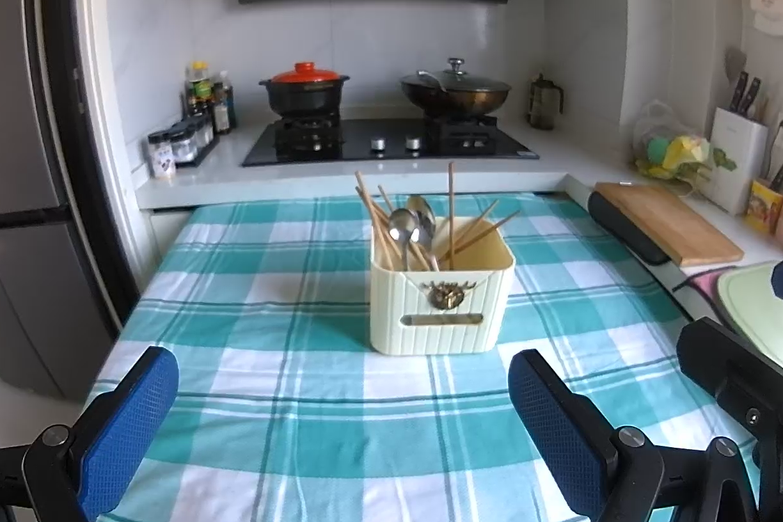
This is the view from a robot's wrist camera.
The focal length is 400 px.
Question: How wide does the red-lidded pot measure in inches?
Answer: It's about 8.0 inches across.

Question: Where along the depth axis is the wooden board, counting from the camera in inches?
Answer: Depth: 21.5 inches.

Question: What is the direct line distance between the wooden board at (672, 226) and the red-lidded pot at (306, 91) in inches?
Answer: ~35.7 inches

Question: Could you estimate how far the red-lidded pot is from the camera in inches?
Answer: It's 38.6 inches away.

